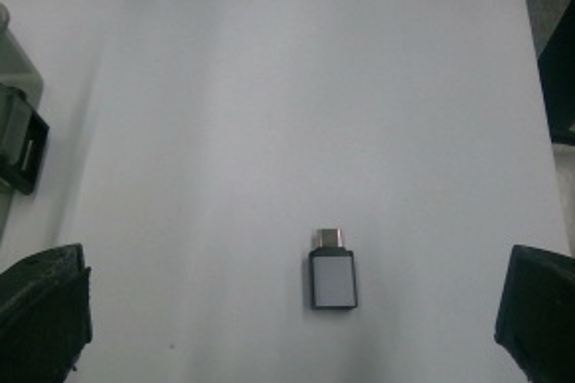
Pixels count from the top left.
How far should the jaws open to grab the small adapter? No need to be exact.
=> approximately 14mm
What does the small adapter measure lengthwise? No need to be exact.
=> approximately 26mm
